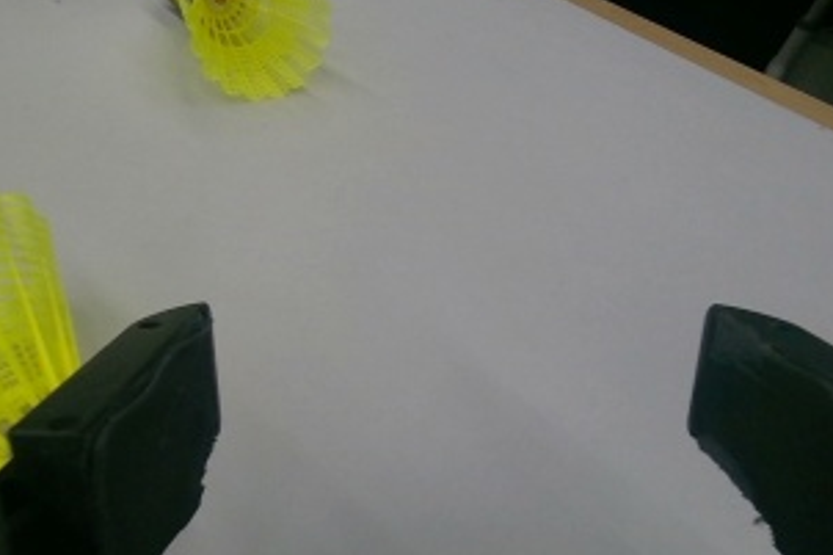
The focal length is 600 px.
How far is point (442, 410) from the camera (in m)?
0.18
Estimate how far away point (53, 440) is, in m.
0.06
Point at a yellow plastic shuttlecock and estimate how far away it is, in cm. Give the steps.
Location: (255, 6)
Edge pixels: (191, 31), (329, 31)
Apparent size = 329 − 191 = 138 px
True size ≈ 6.2 cm
Distance from the camera = focal length × true size / apparent size = 600 × 6.2 / 138 = 27.0 cm
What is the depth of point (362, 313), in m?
0.20
